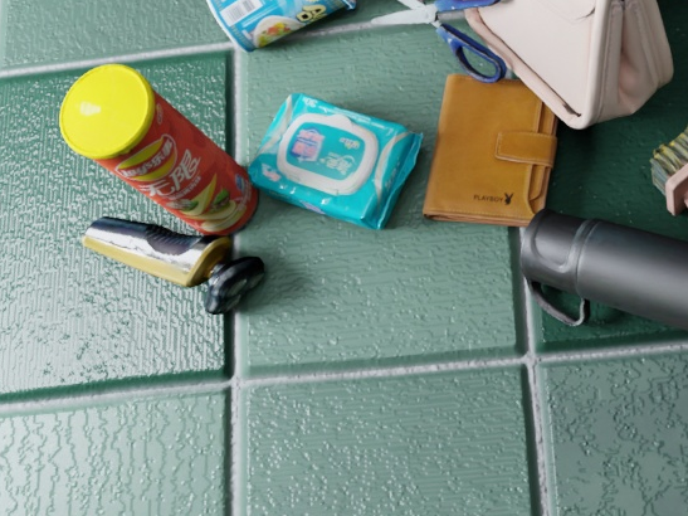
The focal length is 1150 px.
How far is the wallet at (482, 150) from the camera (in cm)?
98.6
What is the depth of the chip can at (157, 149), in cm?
92.2
